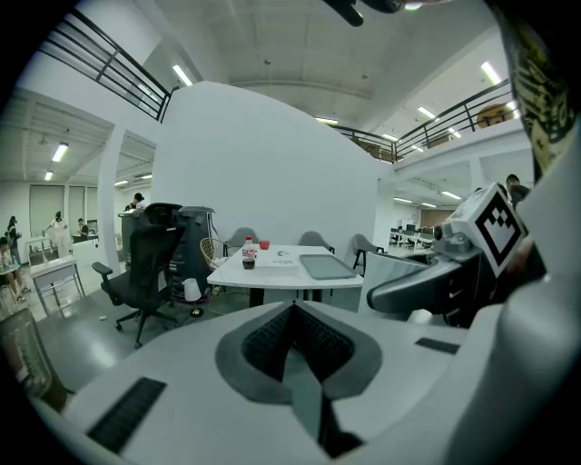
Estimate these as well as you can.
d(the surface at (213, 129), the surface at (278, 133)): 3.6 ft.
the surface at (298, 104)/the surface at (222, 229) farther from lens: The surface at (298, 104).
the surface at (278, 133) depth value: 6.0 ft.
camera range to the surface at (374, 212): 6.7 ft.
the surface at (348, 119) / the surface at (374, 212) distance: 21.1 ft.
